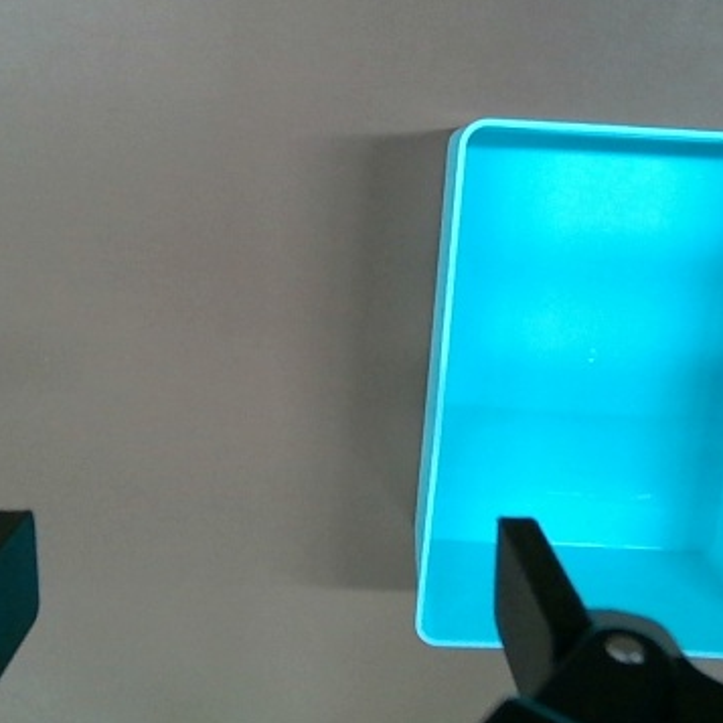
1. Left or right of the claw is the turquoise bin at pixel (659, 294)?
Right
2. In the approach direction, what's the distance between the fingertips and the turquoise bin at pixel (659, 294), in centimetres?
34.4 cm
